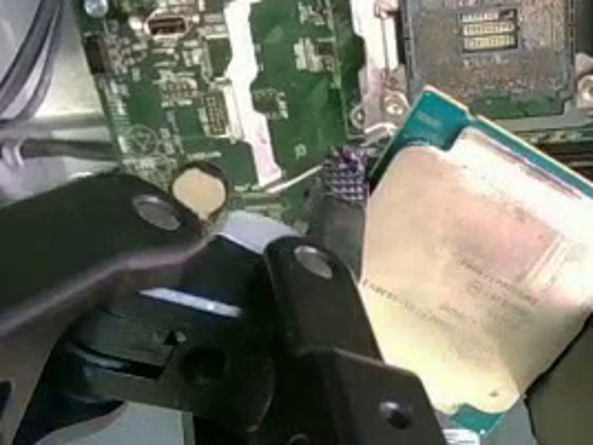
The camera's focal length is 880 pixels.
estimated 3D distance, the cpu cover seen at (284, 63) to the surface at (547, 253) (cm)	20.1
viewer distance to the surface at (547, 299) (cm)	14.2
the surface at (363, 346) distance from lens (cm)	9.9
